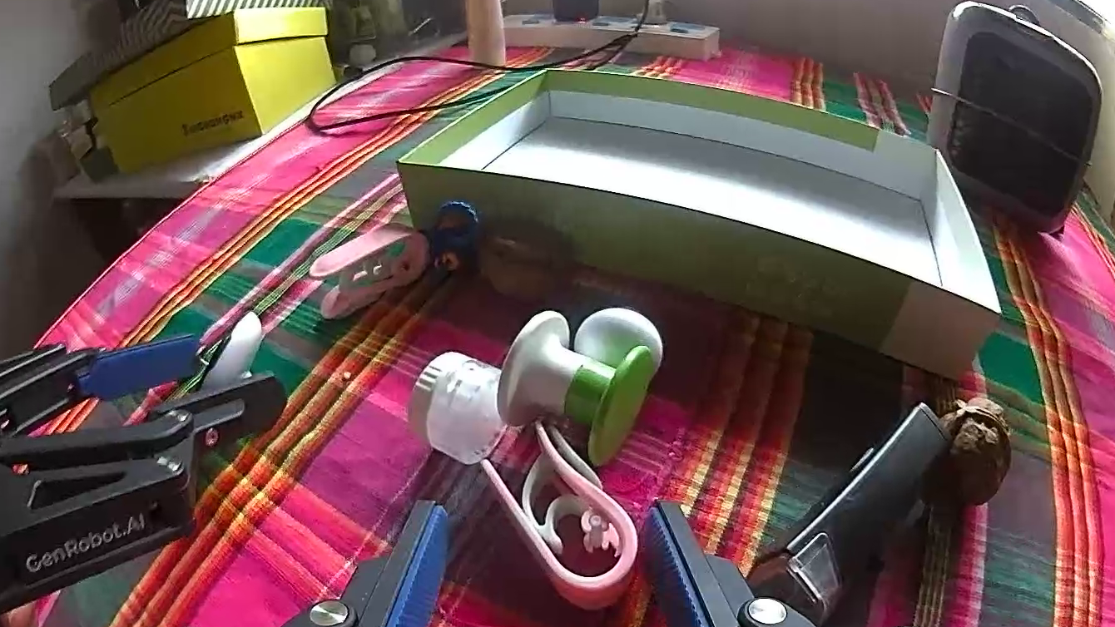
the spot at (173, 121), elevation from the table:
4.3 cm
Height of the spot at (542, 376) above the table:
2.4 cm
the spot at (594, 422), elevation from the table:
2.0 cm
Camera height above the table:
12.3 cm
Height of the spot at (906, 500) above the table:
2.3 cm
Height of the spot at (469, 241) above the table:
2.1 cm
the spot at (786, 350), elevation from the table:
0.0 cm
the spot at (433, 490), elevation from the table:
0.0 cm
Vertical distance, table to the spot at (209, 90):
6.1 cm
